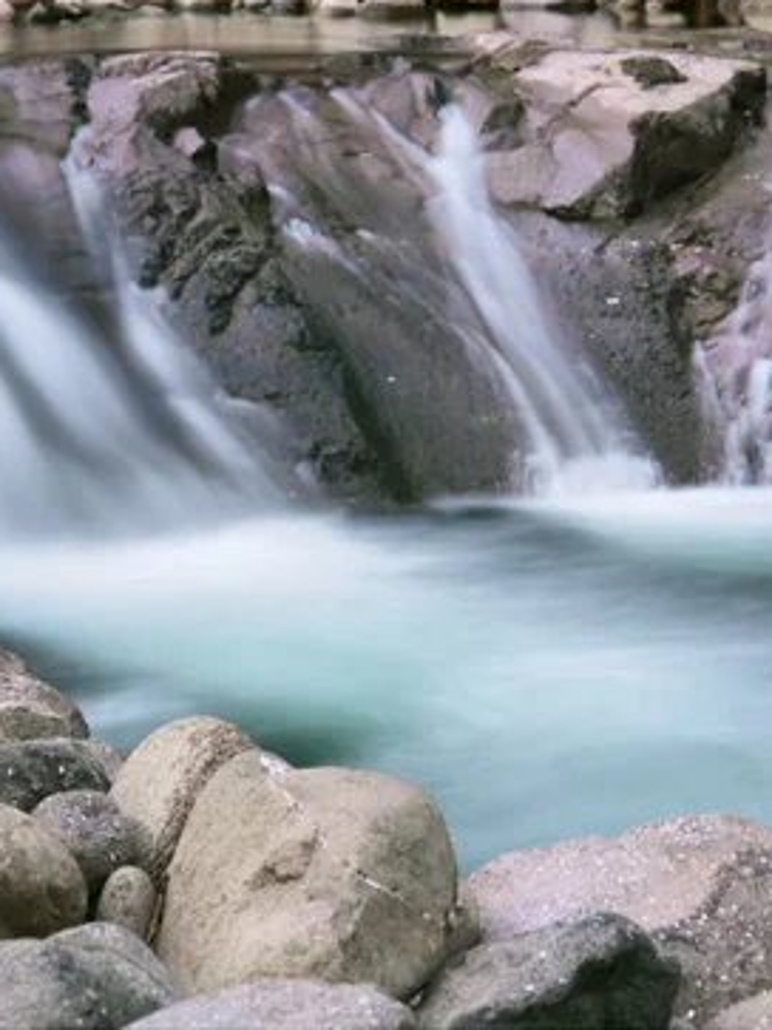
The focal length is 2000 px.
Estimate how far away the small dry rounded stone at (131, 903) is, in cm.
320.1
